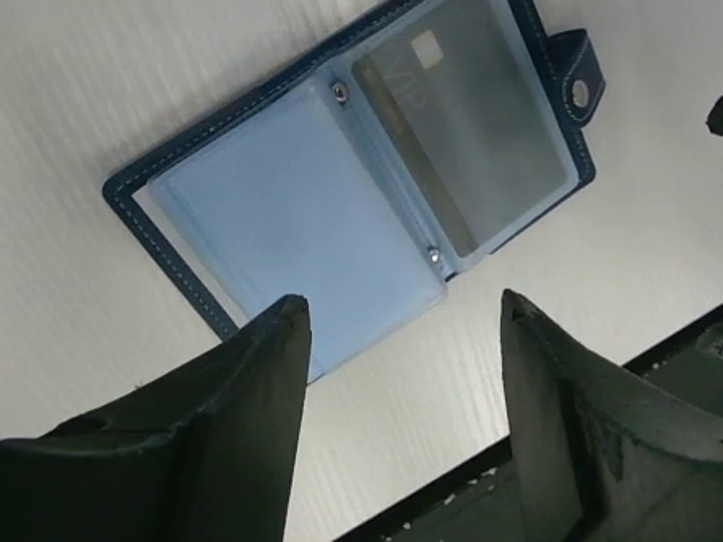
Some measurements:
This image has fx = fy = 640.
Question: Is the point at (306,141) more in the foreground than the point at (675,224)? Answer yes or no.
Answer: yes

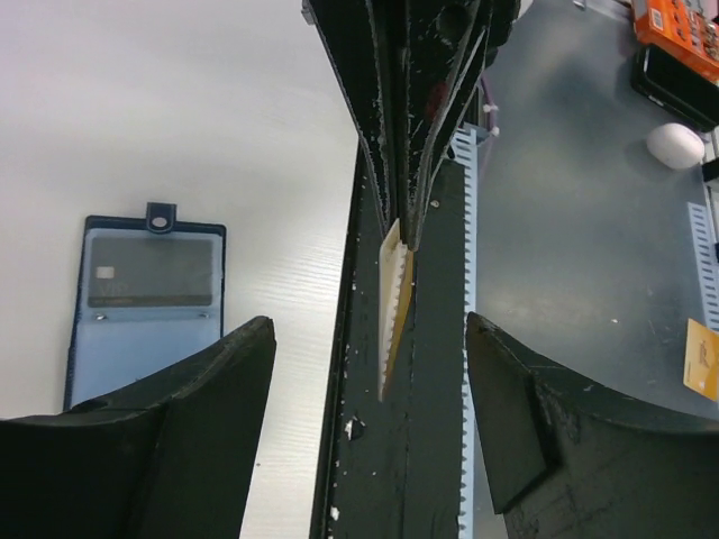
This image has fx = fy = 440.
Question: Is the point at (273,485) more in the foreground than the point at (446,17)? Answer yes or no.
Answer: no

